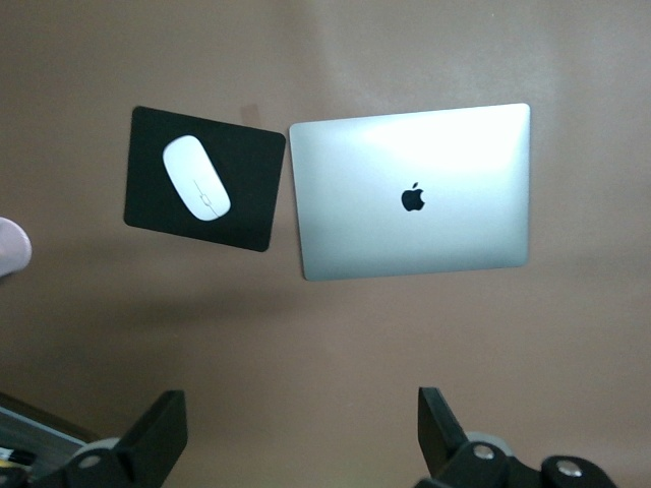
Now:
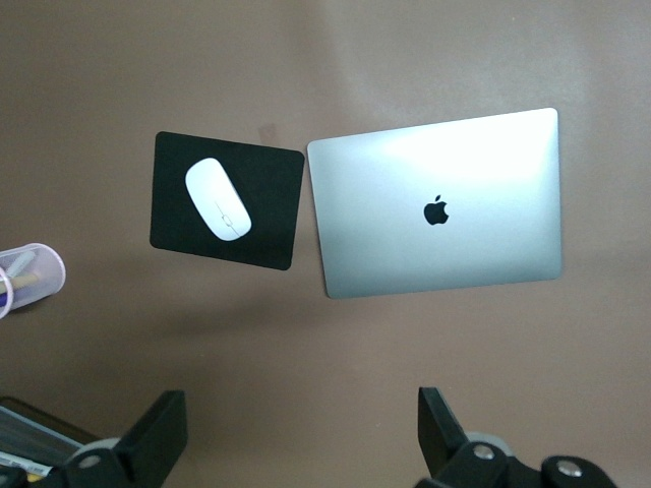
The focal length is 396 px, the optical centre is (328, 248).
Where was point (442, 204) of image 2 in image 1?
[419, 191]
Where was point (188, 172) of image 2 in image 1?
[166, 149]
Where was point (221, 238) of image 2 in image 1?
[198, 218]
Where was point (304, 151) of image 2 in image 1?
[286, 134]
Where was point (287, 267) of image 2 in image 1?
[265, 249]
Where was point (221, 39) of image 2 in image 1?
[204, 14]
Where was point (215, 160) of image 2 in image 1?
[194, 138]
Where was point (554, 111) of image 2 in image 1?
[527, 107]
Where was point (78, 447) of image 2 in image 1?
[42, 430]
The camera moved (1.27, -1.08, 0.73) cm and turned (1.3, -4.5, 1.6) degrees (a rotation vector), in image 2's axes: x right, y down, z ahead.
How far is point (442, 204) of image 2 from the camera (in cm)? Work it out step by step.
Match in image 1: (419, 191)
Lens distortion: small
With the camera's turn undone = (419, 191) rotated by (-1.3, 4.5, -1.6) degrees = (451, 196)
Shift in x = 451 - 442 = 9 px, too small to triangulate
Depth ~ 49.7 cm
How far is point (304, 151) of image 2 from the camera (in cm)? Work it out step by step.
Match in image 1: (286, 134)
Lens distortion: small
With the camera's turn undone = (286, 134) rotated by (-1.3, 4.5, -1.6) degrees = (314, 145)
Shift in x = 314 - 304 = 10 px
Pixels from centre = 314 - 328 = -14 px
Depth = (focal length * move right - pixels from centre * move ahead) / shift = (396 * 1.27 - (-14) * 0.73) / 10 = (502.92 - (-10.22)) / 10 = 513.14 / 10 = 51.3 cm
